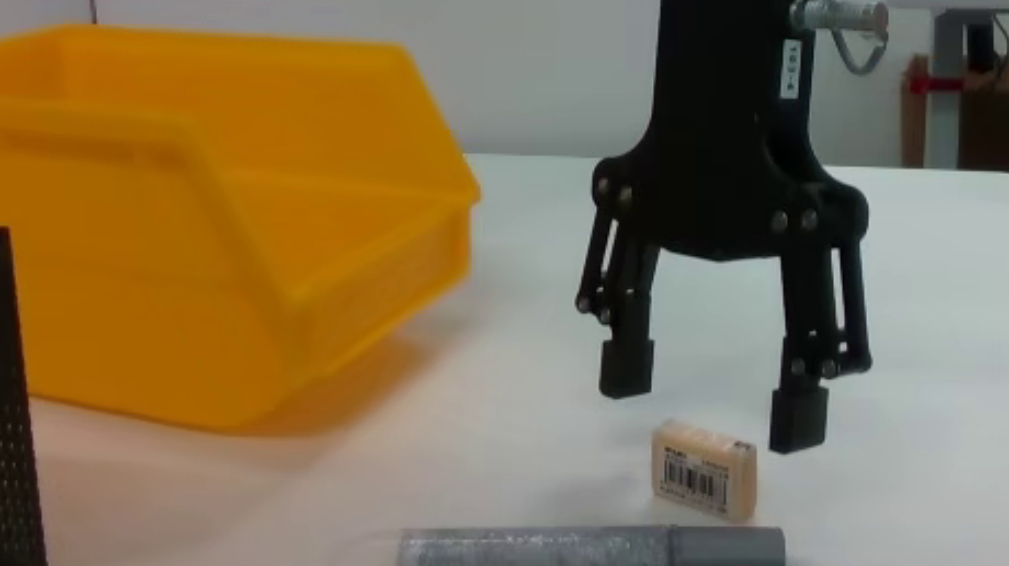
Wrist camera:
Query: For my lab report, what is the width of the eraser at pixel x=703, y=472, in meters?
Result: Something like 0.034 m.
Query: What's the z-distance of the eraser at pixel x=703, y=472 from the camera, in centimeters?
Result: 41.5 cm, roughly.
